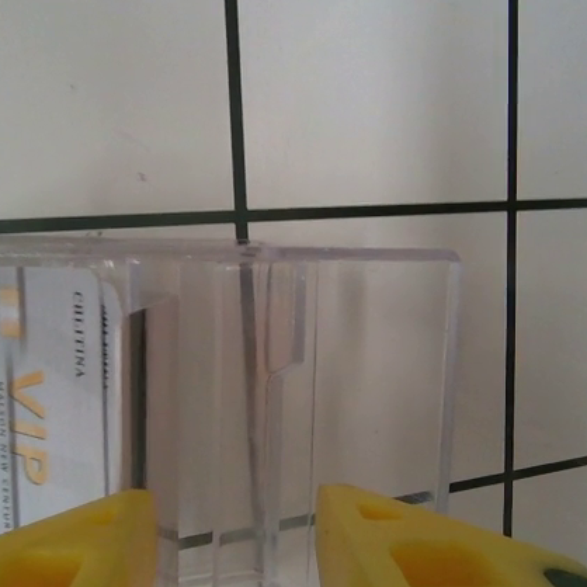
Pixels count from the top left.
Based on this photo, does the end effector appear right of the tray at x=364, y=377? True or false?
false
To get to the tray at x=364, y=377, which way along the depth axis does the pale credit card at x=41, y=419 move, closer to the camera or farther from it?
farther
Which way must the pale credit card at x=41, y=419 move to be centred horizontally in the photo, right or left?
right
